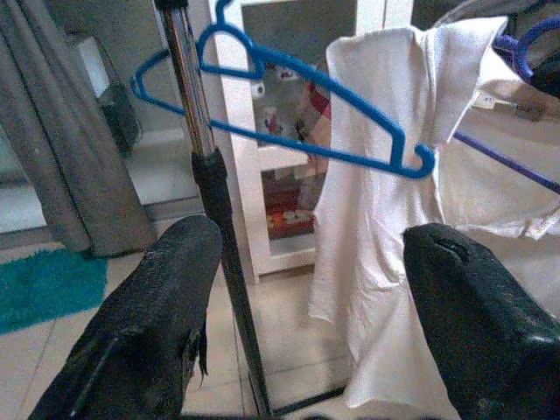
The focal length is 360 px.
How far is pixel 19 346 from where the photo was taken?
0.982m

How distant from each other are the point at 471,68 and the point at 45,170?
3.526ft

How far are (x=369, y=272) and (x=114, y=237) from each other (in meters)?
0.962

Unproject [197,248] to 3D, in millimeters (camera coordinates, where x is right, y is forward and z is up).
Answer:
(-20, 83, -9)

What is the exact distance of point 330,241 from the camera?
0.562 meters

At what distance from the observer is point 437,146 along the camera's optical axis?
356mm

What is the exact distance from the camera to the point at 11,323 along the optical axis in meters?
1.043

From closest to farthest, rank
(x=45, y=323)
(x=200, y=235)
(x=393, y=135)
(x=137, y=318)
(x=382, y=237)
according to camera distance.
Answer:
(x=137, y=318) < (x=200, y=235) < (x=393, y=135) < (x=382, y=237) < (x=45, y=323)

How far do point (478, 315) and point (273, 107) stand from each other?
2.824ft

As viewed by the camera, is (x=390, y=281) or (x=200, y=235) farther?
(x=390, y=281)

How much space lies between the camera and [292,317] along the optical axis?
1.020 meters

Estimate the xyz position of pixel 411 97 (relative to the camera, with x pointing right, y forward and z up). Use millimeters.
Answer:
(126, 349, 110)

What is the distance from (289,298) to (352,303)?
1.778ft

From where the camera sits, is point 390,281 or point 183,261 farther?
point 390,281

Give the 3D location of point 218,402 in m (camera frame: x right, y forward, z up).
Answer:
(-0.158, 0.855, -0.470)

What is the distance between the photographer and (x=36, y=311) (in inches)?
42.17

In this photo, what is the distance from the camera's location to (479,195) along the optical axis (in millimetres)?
386

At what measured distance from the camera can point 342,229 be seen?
0.539m

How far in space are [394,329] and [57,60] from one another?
958mm

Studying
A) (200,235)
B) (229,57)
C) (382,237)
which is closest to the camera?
(200,235)

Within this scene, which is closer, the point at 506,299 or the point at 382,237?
the point at 506,299

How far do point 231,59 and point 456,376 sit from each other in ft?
2.522

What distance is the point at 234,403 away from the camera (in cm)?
85.3
